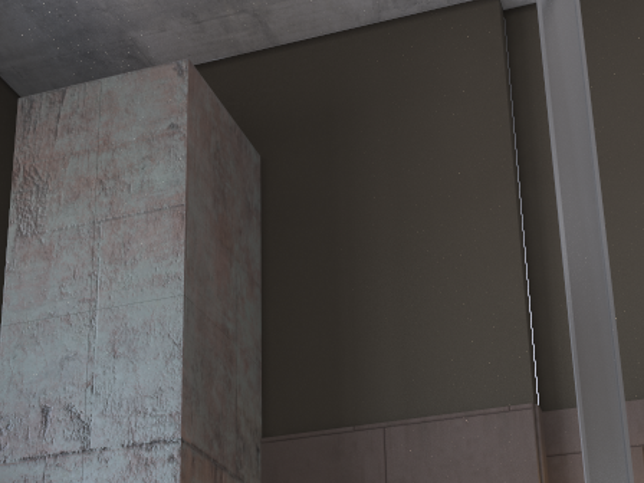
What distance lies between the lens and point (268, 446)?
5272mm

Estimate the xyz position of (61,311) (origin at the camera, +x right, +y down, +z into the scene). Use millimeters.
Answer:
(-1024, 275, 4930)

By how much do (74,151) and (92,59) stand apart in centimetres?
114

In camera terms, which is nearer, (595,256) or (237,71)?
(595,256)

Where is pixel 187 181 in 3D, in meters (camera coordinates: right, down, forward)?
(-0.53, -0.23, 5.02)

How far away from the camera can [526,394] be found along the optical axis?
5.02 metres

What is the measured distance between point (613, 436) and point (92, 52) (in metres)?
4.92

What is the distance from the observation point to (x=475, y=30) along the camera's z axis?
19.3 feet

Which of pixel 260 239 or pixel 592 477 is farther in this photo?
pixel 260 239

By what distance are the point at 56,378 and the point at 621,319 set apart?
89.7 inches

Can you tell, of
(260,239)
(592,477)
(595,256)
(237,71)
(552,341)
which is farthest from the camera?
(237,71)

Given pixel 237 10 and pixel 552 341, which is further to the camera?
pixel 237 10

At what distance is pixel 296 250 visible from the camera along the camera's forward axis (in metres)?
5.67

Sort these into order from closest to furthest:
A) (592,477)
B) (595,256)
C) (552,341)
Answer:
(592,477), (595,256), (552,341)

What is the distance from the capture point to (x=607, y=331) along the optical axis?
175 cm

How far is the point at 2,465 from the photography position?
15.5 feet

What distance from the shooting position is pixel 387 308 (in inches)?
212

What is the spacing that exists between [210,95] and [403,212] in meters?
0.97

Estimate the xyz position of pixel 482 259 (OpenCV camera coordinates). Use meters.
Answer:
(0.67, 0.08, 5.35)

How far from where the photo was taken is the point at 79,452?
15.2 ft

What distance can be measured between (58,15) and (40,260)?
1433 mm

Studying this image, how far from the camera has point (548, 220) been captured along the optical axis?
5.47m

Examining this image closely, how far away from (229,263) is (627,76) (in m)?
1.93
